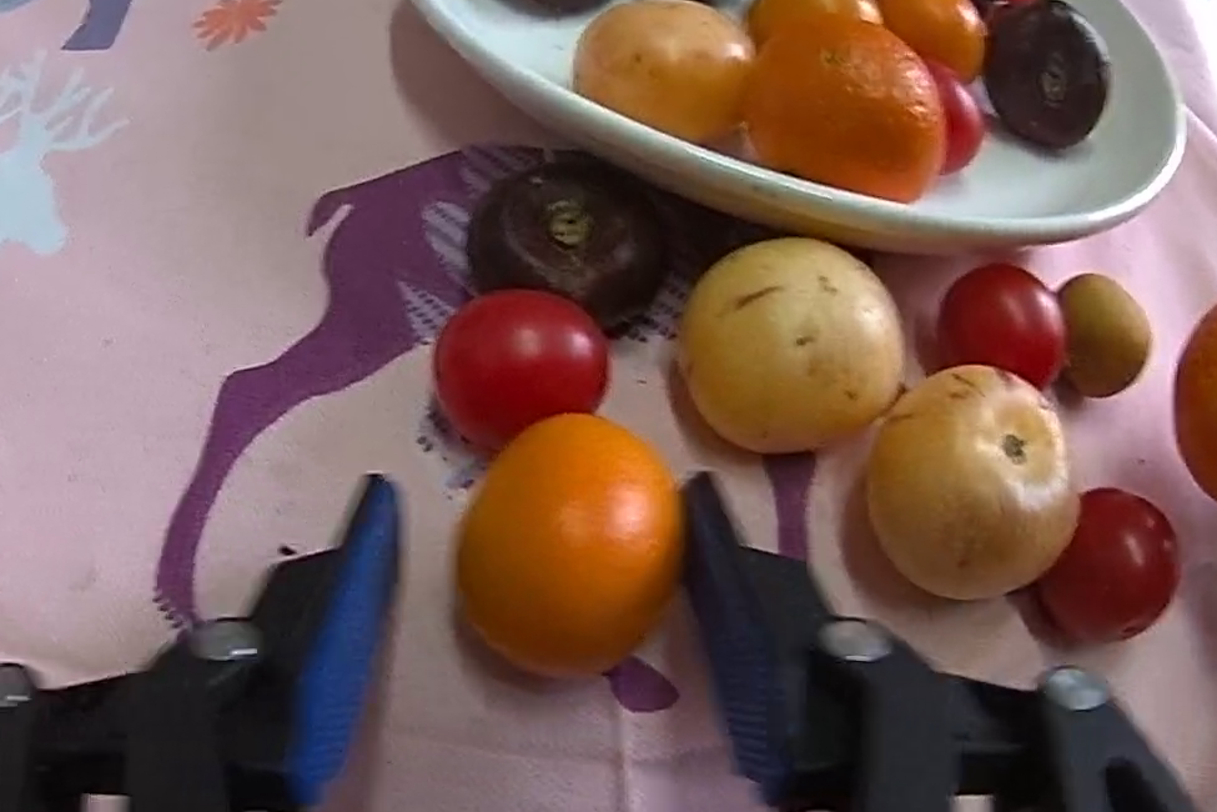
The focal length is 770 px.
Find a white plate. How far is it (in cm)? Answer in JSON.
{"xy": [1015, 198], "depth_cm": 17.5}
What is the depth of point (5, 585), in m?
0.119
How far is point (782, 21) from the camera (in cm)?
17.3
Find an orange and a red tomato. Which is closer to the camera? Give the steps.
Orange: pixel (571, 541), depth ≈ 9.9 cm
Red tomato: pixel (516, 355), depth ≈ 12.8 cm
Comparison: 9.9 < 12.8
Closer: orange
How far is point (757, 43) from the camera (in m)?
0.181
